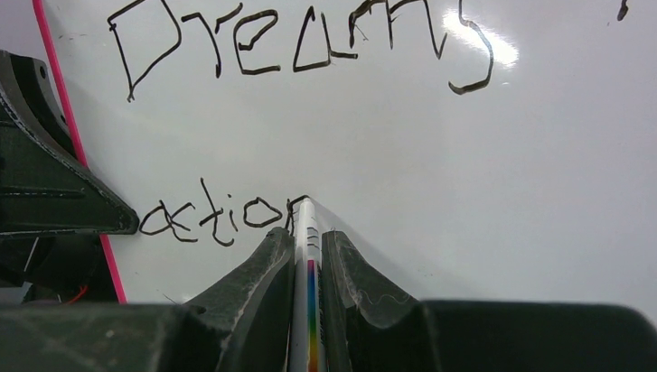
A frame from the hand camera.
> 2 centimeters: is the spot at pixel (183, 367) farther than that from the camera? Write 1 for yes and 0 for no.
1
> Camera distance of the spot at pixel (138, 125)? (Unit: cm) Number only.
22.5
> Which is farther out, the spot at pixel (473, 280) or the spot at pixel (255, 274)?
spot at pixel (473, 280)
